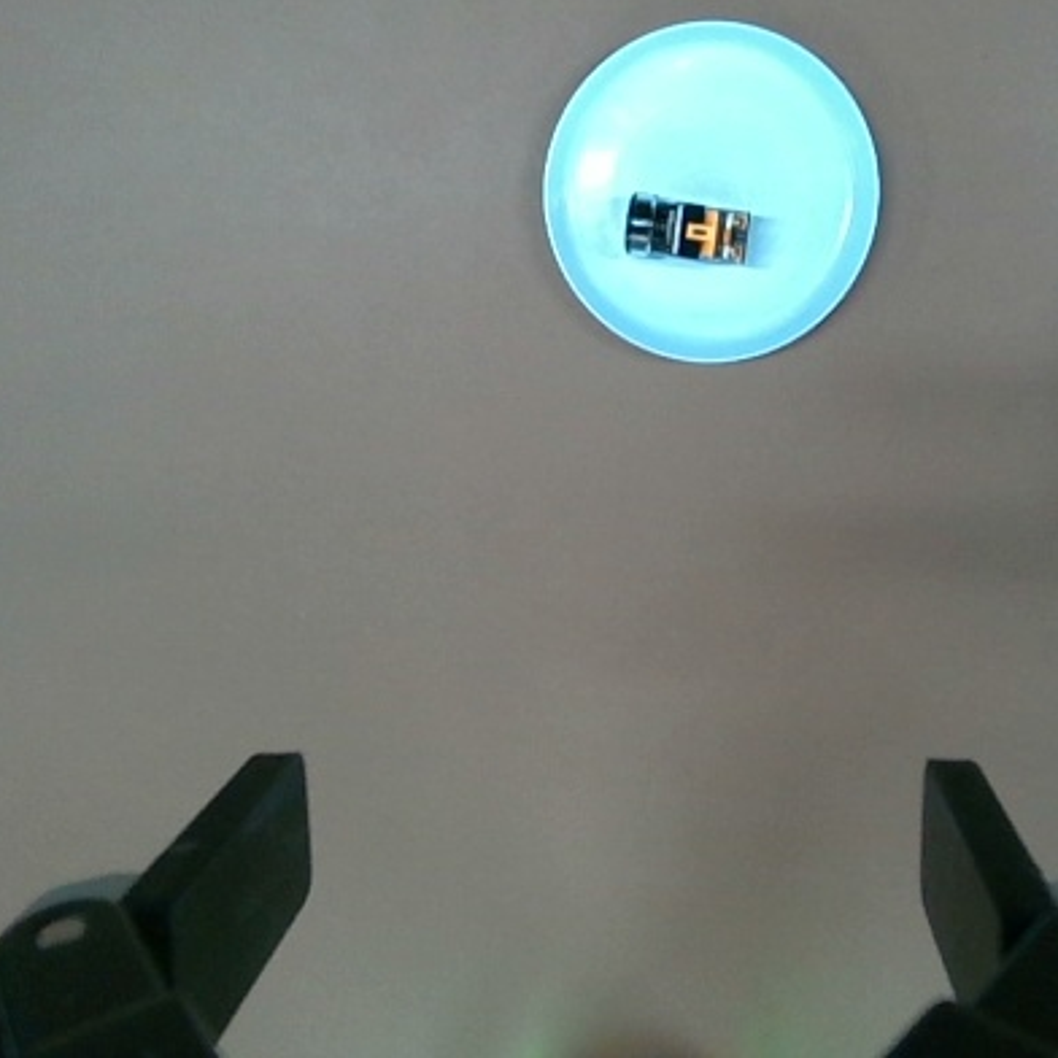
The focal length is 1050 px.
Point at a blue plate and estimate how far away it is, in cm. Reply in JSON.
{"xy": [721, 114], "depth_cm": 58.2}
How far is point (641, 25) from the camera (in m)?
0.58
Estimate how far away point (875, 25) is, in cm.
57.8
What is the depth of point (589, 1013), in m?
0.68
